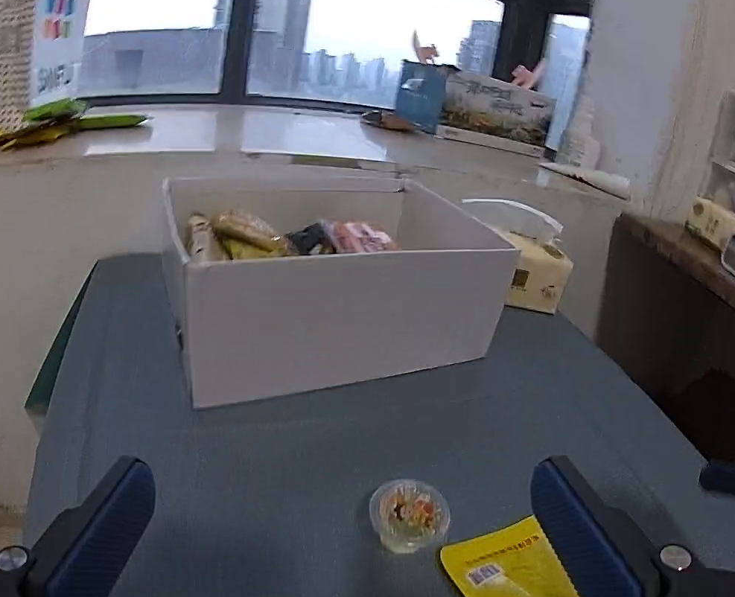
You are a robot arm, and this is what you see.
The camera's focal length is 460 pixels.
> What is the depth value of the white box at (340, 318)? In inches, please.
It's about 13.3in away.
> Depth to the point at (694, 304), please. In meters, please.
Around 1.037m.
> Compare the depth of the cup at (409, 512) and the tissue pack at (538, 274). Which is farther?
the tissue pack
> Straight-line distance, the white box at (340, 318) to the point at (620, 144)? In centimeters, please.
They're about 81.6cm apart.
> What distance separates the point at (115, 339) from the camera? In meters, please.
Looks like 0.374m.
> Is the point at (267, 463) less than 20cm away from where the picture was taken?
No
